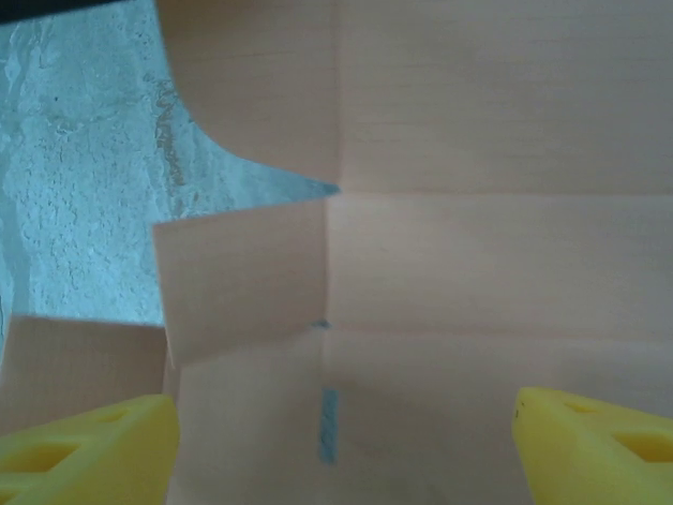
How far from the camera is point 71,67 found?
25.6cm

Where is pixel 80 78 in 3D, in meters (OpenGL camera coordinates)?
(-0.154, 0.104, -0.250)

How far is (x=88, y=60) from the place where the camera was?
0.834 ft

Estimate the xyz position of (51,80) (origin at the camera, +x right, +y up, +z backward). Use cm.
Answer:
(-17.5, 10.6, -25.7)

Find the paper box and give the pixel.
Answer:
(478,265)

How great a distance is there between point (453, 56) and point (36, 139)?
24.9cm

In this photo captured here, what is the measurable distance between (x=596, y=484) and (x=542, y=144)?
76mm

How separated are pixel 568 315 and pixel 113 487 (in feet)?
0.37

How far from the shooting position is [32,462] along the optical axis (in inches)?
2.81

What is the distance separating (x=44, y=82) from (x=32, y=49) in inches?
1.41

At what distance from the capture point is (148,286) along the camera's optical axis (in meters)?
0.19

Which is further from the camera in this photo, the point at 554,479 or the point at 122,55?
the point at 122,55

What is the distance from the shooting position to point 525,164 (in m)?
0.11

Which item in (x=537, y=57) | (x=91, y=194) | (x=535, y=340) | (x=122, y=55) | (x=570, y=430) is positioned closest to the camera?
(x=570, y=430)

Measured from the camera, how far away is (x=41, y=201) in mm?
225

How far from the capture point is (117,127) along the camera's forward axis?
0.23 meters

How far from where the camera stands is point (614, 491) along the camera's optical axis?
0.06m

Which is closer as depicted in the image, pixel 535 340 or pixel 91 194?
pixel 535 340
